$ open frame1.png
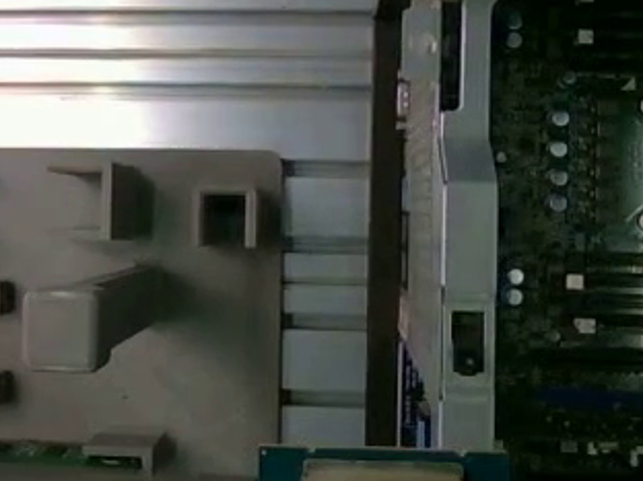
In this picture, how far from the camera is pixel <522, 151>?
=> 16 inches
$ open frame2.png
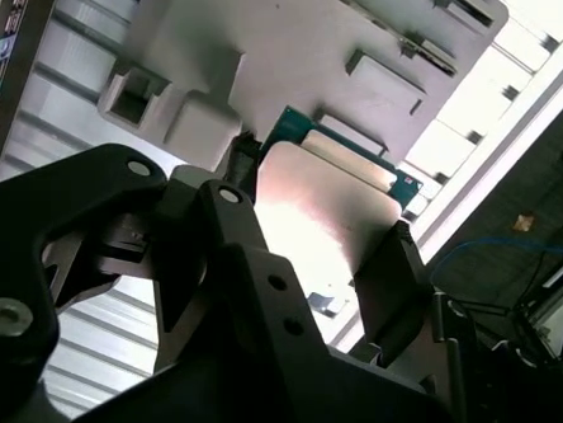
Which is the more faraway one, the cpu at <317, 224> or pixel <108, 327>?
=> Pixel <108, 327>
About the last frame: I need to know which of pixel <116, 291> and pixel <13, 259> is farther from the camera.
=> Pixel <116, 291>
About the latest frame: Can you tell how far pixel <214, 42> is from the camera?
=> 14 inches
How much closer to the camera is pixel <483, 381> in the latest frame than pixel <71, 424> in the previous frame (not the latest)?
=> 13 inches
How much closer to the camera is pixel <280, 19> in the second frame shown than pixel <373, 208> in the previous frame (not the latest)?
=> 3 inches
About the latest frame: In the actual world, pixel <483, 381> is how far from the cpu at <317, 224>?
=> 3 inches
